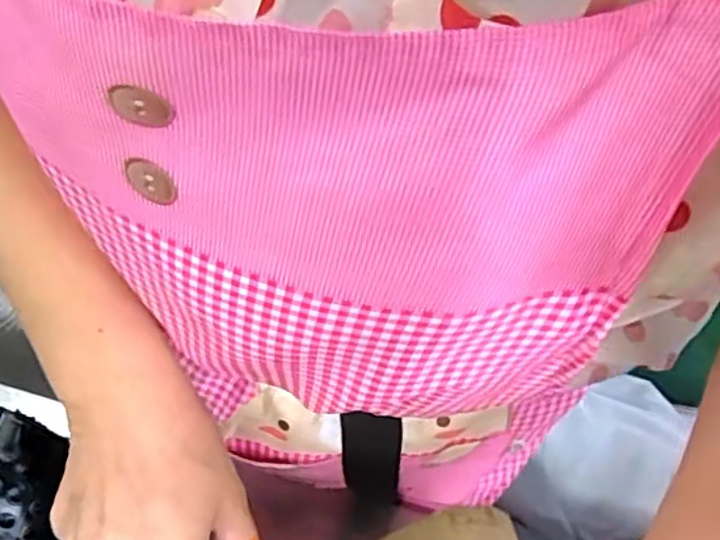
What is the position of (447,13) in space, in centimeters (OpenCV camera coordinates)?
(1.7, -5.4, 16.1)

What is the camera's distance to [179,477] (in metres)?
0.28

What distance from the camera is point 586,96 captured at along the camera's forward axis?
0.561ft

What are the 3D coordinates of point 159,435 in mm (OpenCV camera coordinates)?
(-83, 68, 287)

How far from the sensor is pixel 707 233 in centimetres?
20.8

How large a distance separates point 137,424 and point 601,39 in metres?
0.22

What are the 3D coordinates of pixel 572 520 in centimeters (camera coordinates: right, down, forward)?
(22.3, 27.2, 81.2)

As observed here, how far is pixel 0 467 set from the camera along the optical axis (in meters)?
0.41

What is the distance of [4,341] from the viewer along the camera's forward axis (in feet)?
3.00

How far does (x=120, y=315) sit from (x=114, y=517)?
8.3 centimetres

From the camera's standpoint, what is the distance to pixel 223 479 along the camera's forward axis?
0.31 m

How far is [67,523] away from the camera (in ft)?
0.94

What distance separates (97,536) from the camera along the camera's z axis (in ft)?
0.91

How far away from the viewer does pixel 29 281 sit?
0.30 metres

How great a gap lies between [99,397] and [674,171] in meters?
0.22

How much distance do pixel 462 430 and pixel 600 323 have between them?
6.81 inches
